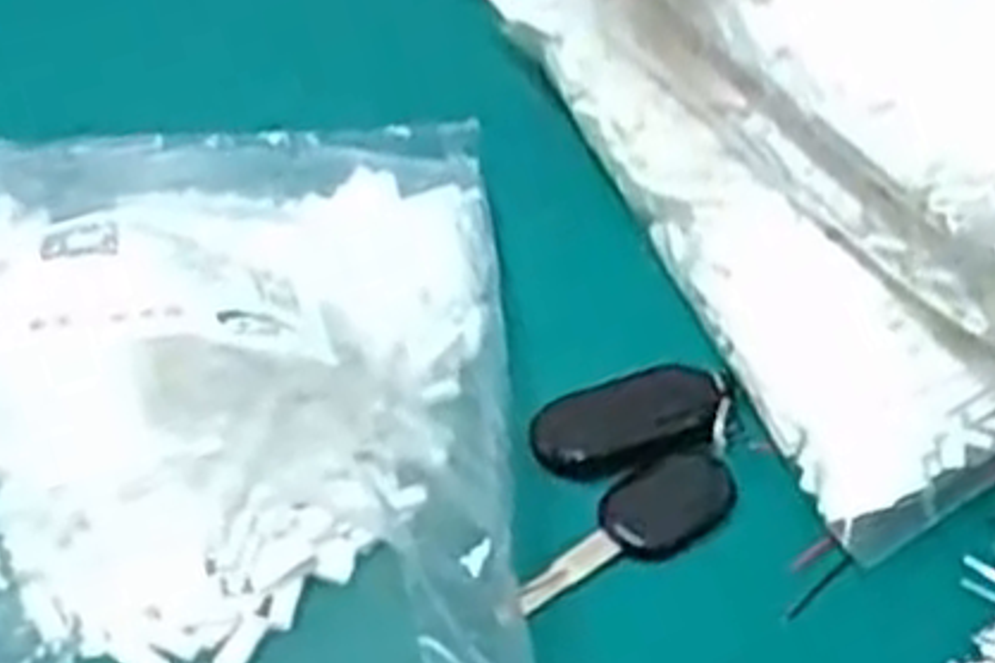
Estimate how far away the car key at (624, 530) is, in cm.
48.6
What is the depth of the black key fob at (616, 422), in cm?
50.0
